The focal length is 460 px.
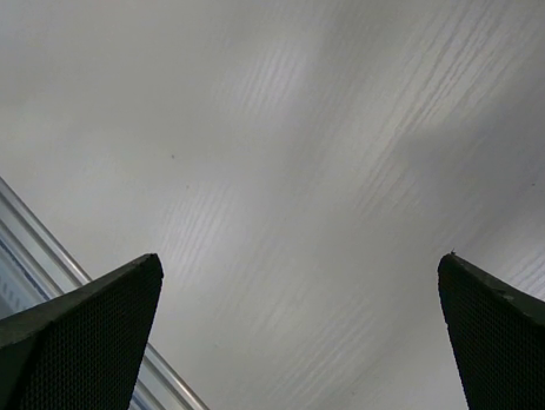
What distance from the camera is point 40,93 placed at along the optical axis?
0.362 m

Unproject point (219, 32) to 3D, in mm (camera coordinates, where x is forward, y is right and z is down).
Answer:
(250, -28, -93)

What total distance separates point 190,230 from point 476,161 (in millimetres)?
185

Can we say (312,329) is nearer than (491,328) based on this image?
No

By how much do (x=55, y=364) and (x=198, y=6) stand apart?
0.213 metres

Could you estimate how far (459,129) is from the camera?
0.191 meters

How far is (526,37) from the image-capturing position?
0.167m

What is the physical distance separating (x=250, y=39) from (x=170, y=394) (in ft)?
0.927

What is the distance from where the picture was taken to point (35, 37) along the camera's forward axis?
1.133 ft

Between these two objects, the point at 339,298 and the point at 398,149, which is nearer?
the point at 398,149

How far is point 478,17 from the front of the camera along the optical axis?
0.575ft

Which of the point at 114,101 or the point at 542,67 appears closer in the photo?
the point at 542,67

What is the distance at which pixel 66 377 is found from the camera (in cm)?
9.6

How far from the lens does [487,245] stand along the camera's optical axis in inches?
7.77

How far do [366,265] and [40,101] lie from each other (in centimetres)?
28.2

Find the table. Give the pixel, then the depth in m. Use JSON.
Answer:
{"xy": [285, 150], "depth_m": 0.246}

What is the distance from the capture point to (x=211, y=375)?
0.338m

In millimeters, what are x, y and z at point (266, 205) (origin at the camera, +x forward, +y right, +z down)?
(264, -3, 0)
